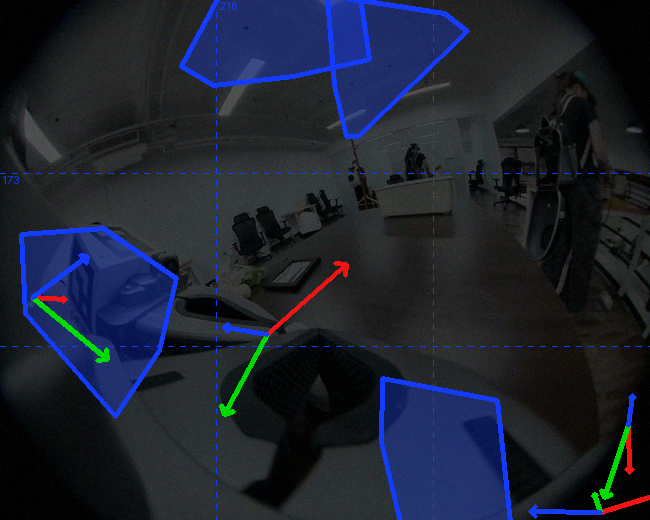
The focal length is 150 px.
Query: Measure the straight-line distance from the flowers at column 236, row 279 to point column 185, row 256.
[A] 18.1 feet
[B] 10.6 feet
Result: [B] 10.6 feet
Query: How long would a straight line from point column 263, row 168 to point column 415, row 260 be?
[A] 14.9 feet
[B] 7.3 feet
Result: [A] 14.9 feet
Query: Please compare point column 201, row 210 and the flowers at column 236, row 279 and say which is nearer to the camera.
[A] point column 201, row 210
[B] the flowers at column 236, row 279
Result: [B] the flowers at column 236, row 279
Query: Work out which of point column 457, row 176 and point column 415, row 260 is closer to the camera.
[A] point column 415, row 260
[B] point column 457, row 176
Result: [A] point column 415, row 260
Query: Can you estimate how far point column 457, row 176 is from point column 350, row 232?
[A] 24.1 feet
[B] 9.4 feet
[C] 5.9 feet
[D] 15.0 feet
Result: [D] 15.0 feet
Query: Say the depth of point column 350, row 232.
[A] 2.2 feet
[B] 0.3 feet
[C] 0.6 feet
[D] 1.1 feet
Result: [A] 2.2 feet
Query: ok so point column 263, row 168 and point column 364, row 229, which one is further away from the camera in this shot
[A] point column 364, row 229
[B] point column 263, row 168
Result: [B] point column 263, row 168
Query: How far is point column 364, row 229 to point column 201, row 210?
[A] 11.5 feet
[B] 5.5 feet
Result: [A] 11.5 feet
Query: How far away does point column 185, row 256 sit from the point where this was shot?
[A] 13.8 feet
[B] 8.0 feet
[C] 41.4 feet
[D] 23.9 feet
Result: [B] 8.0 feet
